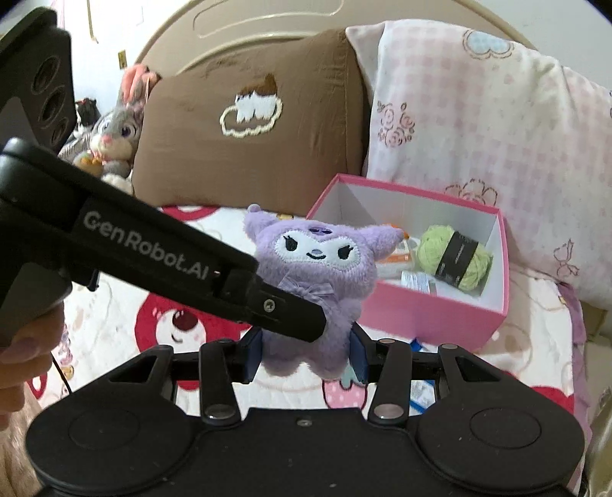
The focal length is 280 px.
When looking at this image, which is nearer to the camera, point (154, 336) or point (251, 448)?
point (251, 448)

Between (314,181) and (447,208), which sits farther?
(314,181)

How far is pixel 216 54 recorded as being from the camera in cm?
53.5

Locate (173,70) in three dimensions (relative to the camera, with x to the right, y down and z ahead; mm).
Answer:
(-379, -565, 624)

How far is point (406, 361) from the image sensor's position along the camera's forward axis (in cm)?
8.1

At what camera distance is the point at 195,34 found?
51.5 centimetres

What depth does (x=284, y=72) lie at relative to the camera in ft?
1.377

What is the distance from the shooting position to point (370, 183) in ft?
1.482

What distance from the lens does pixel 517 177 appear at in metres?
0.332

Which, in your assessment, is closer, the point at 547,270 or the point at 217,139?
the point at 547,270

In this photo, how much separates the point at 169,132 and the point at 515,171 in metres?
0.719

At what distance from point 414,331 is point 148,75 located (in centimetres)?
96.1

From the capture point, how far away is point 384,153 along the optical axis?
429mm

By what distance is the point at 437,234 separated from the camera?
39.6 centimetres

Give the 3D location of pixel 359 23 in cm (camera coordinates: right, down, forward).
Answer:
(10.1, -44.1, 37.3)

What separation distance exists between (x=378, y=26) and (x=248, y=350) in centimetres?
49.1

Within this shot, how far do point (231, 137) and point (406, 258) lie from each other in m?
0.400

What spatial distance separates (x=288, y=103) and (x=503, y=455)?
515 millimetres

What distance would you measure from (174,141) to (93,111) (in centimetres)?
108.5

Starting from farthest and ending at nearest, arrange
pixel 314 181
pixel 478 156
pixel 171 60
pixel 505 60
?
pixel 171 60 → pixel 314 181 → pixel 478 156 → pixel 505 60

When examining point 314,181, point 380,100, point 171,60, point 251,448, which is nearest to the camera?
point 251,448

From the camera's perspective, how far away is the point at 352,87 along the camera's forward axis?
0.409m

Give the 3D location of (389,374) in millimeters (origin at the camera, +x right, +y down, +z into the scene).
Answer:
(24, 31, 74)
